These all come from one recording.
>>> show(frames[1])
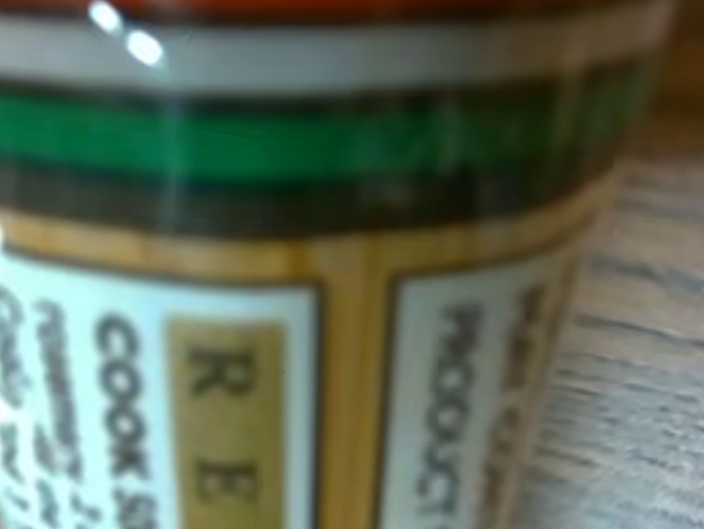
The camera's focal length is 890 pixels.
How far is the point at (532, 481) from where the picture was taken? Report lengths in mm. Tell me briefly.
Close to 145 millimetres.
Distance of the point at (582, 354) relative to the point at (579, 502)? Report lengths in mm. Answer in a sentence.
It's about 26 millimetres.
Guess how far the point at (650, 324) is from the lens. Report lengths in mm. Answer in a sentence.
That's 130 millimetres.
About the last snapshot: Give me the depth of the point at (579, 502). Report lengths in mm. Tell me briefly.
Somewhere near 144 millimetres.
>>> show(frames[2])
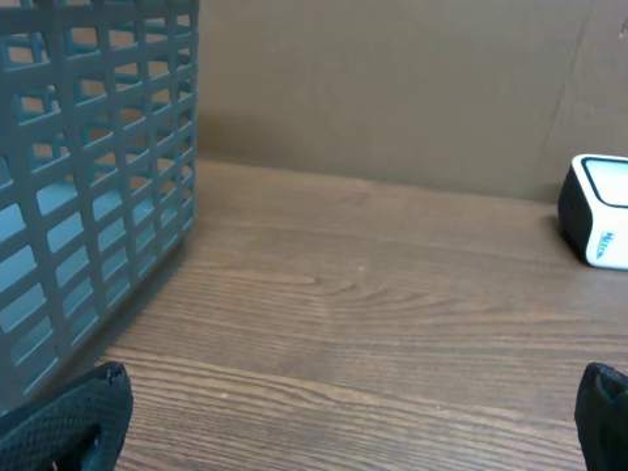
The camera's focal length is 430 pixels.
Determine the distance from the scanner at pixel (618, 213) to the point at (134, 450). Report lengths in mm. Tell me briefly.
Approximately 476 millimetres.
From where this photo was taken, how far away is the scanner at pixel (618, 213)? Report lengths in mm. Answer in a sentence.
It's about 416 millimetres away.
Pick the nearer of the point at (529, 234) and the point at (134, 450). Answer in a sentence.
That's the point at (134, 450).
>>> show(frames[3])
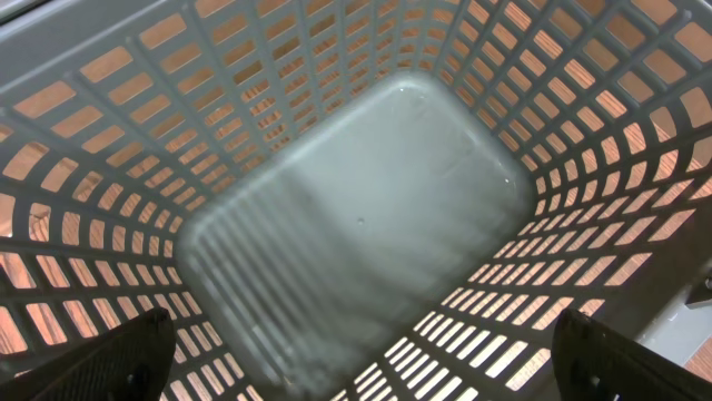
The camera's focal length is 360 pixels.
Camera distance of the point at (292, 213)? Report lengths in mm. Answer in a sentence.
That's 392 millimetres.
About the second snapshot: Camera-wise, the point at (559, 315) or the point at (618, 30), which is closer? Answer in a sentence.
The point at (559, 315) is nearer the lens.
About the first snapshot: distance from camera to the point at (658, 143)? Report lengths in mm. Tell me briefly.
Somewhere near 121 millimetres.
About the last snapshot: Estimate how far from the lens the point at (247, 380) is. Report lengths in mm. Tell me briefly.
Approximately 331 millimetres.
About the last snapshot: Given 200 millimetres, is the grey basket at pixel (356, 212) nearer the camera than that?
no
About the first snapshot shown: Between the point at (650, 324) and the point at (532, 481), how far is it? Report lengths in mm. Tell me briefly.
Close to 33 millimetres.
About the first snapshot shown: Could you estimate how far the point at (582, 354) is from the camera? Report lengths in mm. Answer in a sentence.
It's 135 millimetres away.
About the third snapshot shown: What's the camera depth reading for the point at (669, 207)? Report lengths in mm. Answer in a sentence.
It's 204 millimetres away.
